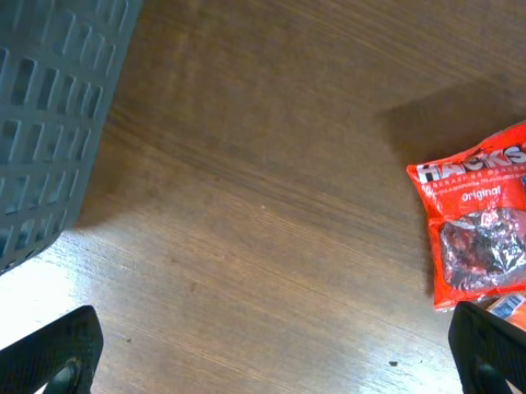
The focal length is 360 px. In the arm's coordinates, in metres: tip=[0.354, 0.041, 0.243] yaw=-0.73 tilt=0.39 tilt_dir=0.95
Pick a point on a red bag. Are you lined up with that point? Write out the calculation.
Red bag: pixel (488, 262)
Spot straight below the gripper: (289, 214)
Gap right in the picture ≈ 0.174 m
Gap up in the picture ≈ -0.035 m
Picture right, in the arm's axes = (cos(yaw), sin(yaw)) = (cos(-0.73), sin(-0.73)) = (0.745, -0.667)
Picture up, in the arm's axes = (-sin(yaw), cos(yaw)) = (0.667, 0.745)
Move = gap right × picture right + gap up × picture up = 0.174 × (0.745, -0.667) + (-0.035) × (0.667, 0.745) = (0.106, -0.142) m
Goal = tip + move = (0.354, 0.041) + (0.106, -0.142) = (0.460, -0.101) m
Length of the move = √(0.106² + (-0.142)²) = 0.177 m
Lined up (within 0.02 m)? 0.177 ≥ 0.02, so no
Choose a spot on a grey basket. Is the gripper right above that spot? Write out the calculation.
Grey basket: pixel (25, 55)
Spot straight below the gripper: (289, 214)
Gap right in the picture ≈ -0.146 m
Gap up in the picture ≈ 0.105 m
Picture right, in the arm's axes = (cos(yaw), sin(yaw)) = (cos(-0.73), sin(-0.73)) = (0.745, -0.667)
Picture up, in the arm's axes = (-sin(yaw), cos(yaw)) = (0.667, 0.745)
Move = gap right × picture right + gap up × picture up = -0.146 × (0.745, -0.667) + 0.105 × (0.667, 0.745) = (-0.039, 0.176) m
Goal = tip + move = (0.354, 0.041) + (-0.039, 0.176) = (0.315, 0.217) m
Length of the move = √((-0.039)² + 0.176²) = 0.180 m
Lined up (within 0.02 m)? 0.180 ≥ 0.02, so no
